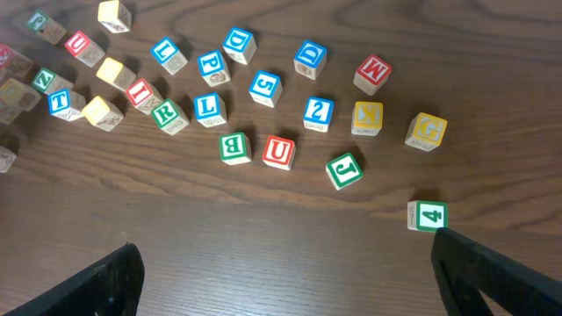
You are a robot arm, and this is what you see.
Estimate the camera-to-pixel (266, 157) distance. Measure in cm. 32 centimeters
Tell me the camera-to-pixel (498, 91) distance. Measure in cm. 34 centimeters
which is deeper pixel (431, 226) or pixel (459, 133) pixel (459, 133)
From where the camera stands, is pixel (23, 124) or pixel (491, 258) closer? pixel (491, 258)
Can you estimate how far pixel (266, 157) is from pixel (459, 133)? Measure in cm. 23 centimeters
